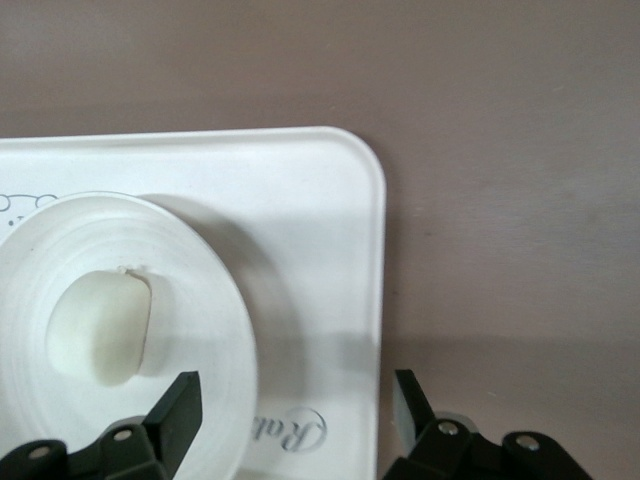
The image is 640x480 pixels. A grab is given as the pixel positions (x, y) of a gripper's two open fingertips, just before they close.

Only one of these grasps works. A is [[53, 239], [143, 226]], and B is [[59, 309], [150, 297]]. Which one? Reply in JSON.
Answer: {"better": "B", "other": "misses"}

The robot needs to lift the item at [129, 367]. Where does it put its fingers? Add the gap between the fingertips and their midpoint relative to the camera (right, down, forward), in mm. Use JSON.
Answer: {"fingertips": [[93, 254], [127, 401]], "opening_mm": 90, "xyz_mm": [-126, 52, 229]}

